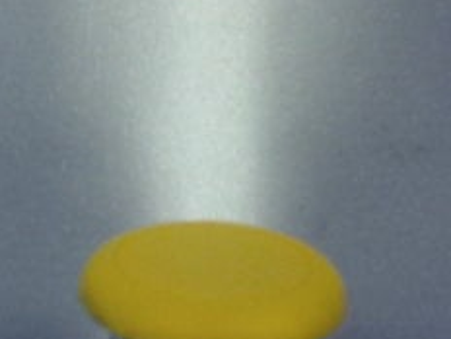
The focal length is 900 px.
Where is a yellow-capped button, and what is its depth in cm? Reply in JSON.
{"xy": [203, 297], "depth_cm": 13.9}
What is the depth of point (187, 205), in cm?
18.9
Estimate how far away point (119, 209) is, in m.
0.19
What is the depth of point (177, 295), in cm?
13.9
